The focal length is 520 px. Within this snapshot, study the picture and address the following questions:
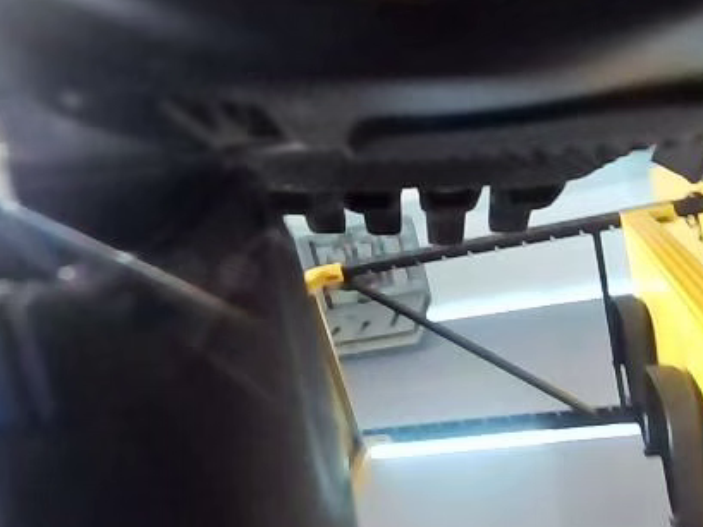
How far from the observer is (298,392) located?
0.227 ft

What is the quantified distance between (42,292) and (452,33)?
0.160ft

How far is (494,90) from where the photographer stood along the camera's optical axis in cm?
6.0

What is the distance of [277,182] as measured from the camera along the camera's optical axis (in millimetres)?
74

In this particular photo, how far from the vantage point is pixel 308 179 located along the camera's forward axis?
76 mm

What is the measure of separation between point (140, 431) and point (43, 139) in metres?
0.03

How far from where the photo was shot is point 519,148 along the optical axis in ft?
0.23

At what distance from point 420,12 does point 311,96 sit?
15 mm

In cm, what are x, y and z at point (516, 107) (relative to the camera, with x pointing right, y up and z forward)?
(2.0, 1.9, 6.2)

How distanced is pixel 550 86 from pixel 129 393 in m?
0.06

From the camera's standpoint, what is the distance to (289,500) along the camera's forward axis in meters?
0.07

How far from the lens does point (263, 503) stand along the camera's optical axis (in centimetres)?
6.2

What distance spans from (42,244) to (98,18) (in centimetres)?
2.4

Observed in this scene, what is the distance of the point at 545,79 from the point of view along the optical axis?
0.198ft

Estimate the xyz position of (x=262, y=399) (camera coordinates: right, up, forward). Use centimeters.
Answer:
(-1.1, -1.6, 6.2)

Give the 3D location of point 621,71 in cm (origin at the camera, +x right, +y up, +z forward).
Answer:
(3.2, 2.2, 6.0)

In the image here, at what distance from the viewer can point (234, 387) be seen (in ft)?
0.19

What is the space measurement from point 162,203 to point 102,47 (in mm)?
17
